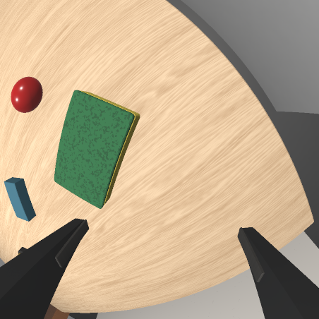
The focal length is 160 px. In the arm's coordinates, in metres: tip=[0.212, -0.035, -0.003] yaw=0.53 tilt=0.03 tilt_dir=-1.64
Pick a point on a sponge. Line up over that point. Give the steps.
Sponge: pixel (93, 146)
Spot straight below the gripper: (170, 175)
Offset right in the image: about -0.076 m
Offset up in the image: about 0.038 m
Image right, in the arm's axes = (cos(yaw), sin(yaw)) = (cos(0.53), sin(0.53)) = (0.863, 0.506)
Image up, in the arm's axes = (-sin(yaw), cos(yaw)) = (-0.506, 0.863)
Move = offset right * image right + offset up * image up = -0.076 * (0.863, 0.506) + 0.038 * (-0.506, 0.863) = (-0.085, -0.006) m
New position = tip + move = (0.212, -0.035) + (-0.085, -0.006) = (0.127, -0.041) m
Length of the move = sqrt((-0.085)^2 + (-0.006)^2) = 0.085 m
Lined up already (within 0.02 m)? 0.085 >= 0.02, so no
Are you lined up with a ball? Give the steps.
Ball: pixel (26, 94)
Spot straight below the gripper: (170, 175)
Offset right in the image: about -0.170 m
Offset up in the image: about 0.102 m
Image right, in the arm's axes = (cos(yaw), sin(yaw)) = (cos(0.53), sin(0.53)) = (0.863, 0.506)
Image up, in the arm's axes = (-sin(yaw), cos(yaw)) = (-0.506, 0.863)
Move = offset right * image right + offset up * image up = -0.170 * (0.863, 0.506) + 0.102 * (-0.506, 0.863) = (-0.198, 0.002) m
New position = tip + move = (0.212, -0.035) + (-0.198, 0.002) = (0.014, -0.033) m
Length of the move = sqrt((-0.198)^2 + 0.002^2) = 0.198 m
Lined up (within 0.02 m)? 0.198 >= 0.02, so no
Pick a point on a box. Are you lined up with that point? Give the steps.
Box: pixel (20, 198)
Spot straight below the gripper: (170, 175)
Offset right in the image: about -0.259 m
Offset up in the image: about -0.052 m
Image right, in the arm's axes = (cos(yaw), sin(yaw)) = (cos(0.53), sin(0.53)) = (0.863, 0.506)
Image up, in the arm's axes = (-sin(yaw), cos(yaw)) = (-0.506, 0.863)
Move = offset right * image right + offset up * image up = -0.259 * (0.863, 0.506) + (-0.052) * (-0.506, 0.863) = (-0.197, -0.176) m
New position = tip + move = (0.212, -0.035) + (-0.197, -0.176) = (0.015, -0.211) m
Length of the move = sqrt((-0.197)^2 + (-0.176)^2) = 0.264 m
Lined up (within 0.02 m)? 0.264 >= 0.02, so no
